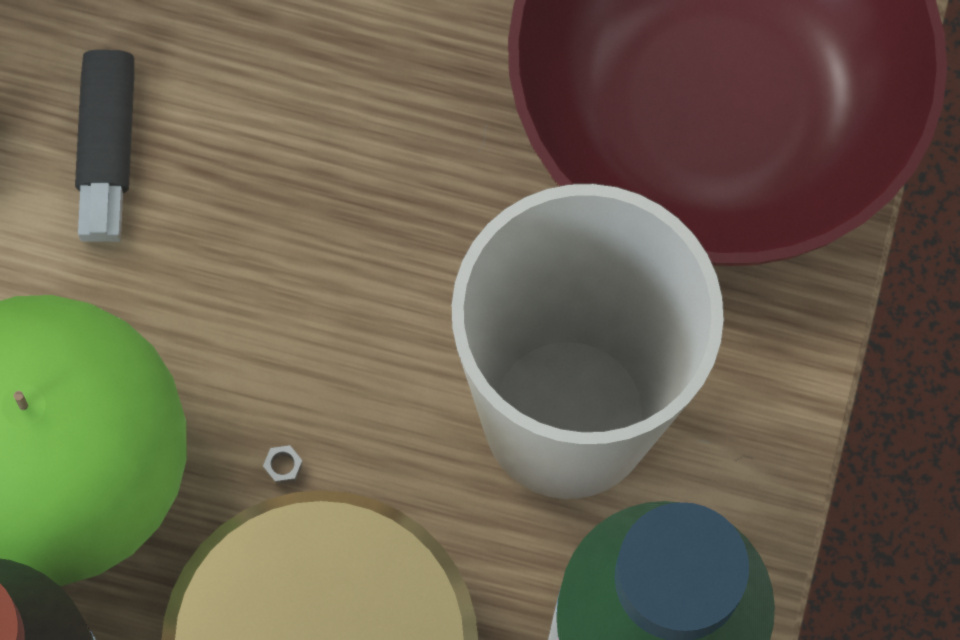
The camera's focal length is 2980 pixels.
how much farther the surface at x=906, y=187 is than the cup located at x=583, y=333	30.6 in.
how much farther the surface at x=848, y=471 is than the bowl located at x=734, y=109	27.6 in.
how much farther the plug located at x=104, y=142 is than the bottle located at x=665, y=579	7.0 in.
